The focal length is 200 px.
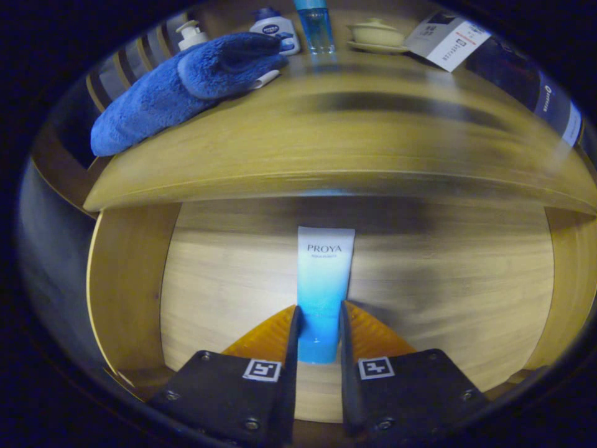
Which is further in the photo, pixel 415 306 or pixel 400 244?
pixel 400 244

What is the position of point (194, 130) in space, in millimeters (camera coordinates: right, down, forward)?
(-63, -62, 96)

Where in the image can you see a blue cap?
(265,14)

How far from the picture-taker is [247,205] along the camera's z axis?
0.221 m

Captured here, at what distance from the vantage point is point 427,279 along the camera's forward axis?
0.480 ft

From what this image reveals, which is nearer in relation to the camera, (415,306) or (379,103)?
(379,103)

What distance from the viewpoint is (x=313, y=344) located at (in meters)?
0.129

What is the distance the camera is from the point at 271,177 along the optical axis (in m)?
0.065

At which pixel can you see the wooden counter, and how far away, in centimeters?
(354, 149), 6.2 centimeters

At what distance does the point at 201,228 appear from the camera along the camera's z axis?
22.2 centimetres

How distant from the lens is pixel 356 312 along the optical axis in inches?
4.77

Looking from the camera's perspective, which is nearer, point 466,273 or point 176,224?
point 466,273

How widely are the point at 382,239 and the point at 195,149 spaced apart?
165mm

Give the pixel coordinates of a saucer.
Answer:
(379, 48)

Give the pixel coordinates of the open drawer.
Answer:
[130, 292]

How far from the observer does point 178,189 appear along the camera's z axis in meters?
0.076

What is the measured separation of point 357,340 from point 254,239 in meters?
0.146

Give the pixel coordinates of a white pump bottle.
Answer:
[191,33]

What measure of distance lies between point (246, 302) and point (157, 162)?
0.152m

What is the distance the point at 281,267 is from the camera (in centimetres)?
18.1

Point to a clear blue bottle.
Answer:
(316, 28)

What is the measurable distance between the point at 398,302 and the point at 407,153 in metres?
0.143

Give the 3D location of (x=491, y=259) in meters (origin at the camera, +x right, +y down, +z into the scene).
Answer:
(0.193, 0.039, 0.132)
